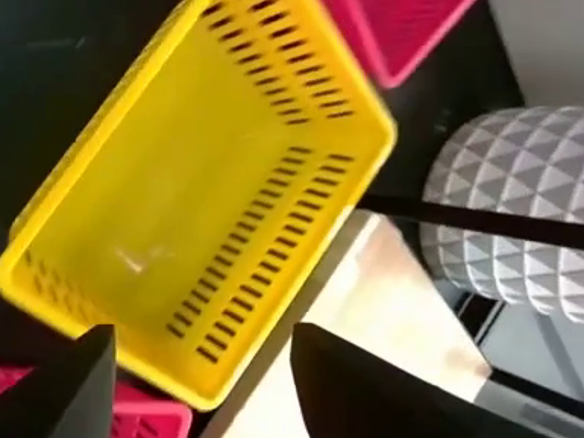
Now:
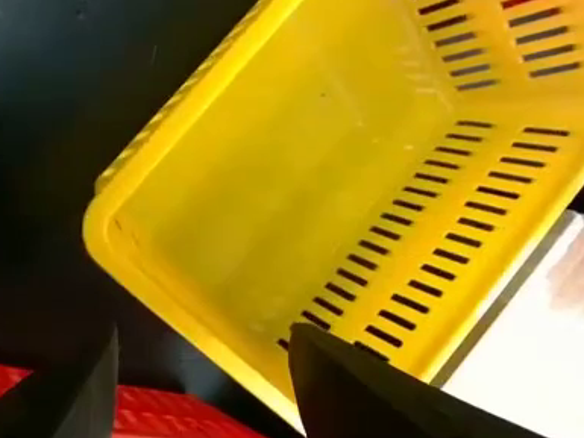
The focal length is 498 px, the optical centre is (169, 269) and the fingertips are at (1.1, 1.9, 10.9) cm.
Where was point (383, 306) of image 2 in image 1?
[234, 294]
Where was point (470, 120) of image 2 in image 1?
[297, 146]
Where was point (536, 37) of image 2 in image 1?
[323, 94]
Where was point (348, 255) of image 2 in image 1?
[214, 256]
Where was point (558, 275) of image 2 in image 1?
[365, 257]
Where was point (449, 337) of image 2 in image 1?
[272, 315]
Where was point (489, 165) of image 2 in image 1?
[306, 183]
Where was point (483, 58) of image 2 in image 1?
[294, 104]
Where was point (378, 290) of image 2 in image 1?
[232, 282]
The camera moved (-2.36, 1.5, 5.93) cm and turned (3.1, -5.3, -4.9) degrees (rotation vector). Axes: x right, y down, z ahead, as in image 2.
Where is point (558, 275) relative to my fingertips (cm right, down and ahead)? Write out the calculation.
Match in image 1: (365, 257)
Lens distortion: small
Without the rotation = (365, 257) rotated by (-3.1, 5.3, 4.9) degrees = (420, 304)
Parallax in x = 420 - 558 = -138 px
Pixels from centre = 420 - 169 = 251 px
Depth = (focal length * move right - pixels from centre * move ahead) / parallax = (498 * (-2.36) - 251 * 5.93) / (-138) = (-1175.28 - 1488.43) / (-138) = -2663.71 / (-138) = 19.3 cm
Right of the camera ~ 15.3 cm
Down from the camera ~ 0.2 cm
From the fingertips = (right, down, depth) - fingertips = (15.3, 0.2, 19.3) - (1.1, 1.9, 10.9) = (14.2, -1.7, 8.4) cm
Is that point where the fingertips would close? no
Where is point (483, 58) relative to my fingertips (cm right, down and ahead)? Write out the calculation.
Match in image 1: (294, 104)
Lens distortion: small
Without the rotation = (294, 104) rotated by (-3.1, 5.3, 4.9) degrees = (355, 142)
Parallax in x = 355 - 483 = -128 px
Pixels from centre = 355 - 169 = 186 px
Depth = (focal length * move right - pixels from centre * move ahead) / parallax = (498 * (-2.36) - 186 * 5.93) / (-128) = (-1175.28 - 1102.98) / (-128) = -2278.26 / (-128) = 17.8 cm
Right of the camera ~ 11.4 cm
Down from the camera ~ -7.7 cm
From the fingertips = (right, down, depth) - fingertips = (11.4, -7.7, 17.8) - (1.1, 1.9, 10.9) = (10.3, -9.6, 6.9) cm
Is that point where the fingertips would close? no
